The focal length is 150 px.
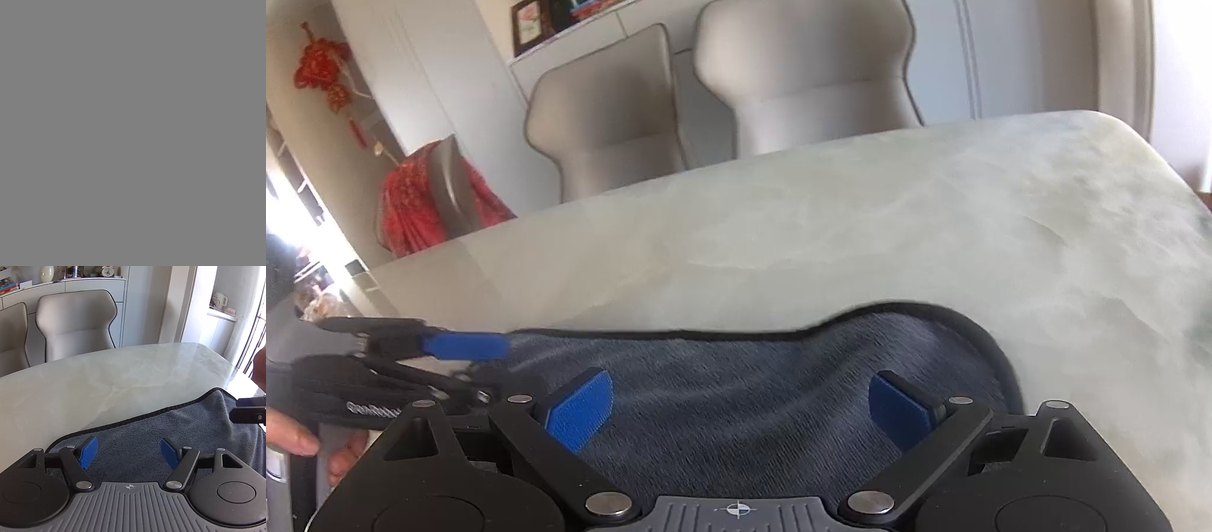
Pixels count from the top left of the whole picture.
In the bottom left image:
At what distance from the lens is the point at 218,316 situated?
135.4cm

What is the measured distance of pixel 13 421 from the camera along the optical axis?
0.170 meters

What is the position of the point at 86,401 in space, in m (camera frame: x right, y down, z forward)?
(-0.067, 0.003, 0.218)

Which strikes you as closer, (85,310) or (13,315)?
(13,315)

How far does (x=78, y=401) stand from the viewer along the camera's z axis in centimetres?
21.6

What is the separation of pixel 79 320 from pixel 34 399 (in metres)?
0.683

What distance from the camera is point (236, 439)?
19.1 cm

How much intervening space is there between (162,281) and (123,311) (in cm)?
42.8

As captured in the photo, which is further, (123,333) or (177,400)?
(123,333)

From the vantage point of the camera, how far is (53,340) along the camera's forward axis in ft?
2.288

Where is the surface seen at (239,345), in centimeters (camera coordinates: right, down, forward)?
(151.8, -77.3, 171.1)

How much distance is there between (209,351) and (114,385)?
0.356 metres

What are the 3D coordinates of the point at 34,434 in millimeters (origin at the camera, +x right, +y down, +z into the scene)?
(-126, 44, 164)

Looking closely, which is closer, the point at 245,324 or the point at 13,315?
the point at 13,315

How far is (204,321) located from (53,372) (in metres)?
1.300

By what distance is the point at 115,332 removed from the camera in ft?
3.567

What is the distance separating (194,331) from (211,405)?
1.139m

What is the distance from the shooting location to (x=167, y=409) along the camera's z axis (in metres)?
0.222

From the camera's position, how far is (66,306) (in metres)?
0.645

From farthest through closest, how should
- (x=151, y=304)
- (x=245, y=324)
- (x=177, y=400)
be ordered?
(x=245, y=324) → (x=151, y=304) → (x=177, y=400)

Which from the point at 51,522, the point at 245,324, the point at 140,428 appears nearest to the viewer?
the point at 51,522

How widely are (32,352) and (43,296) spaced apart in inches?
13.48

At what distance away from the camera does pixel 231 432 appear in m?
0.200
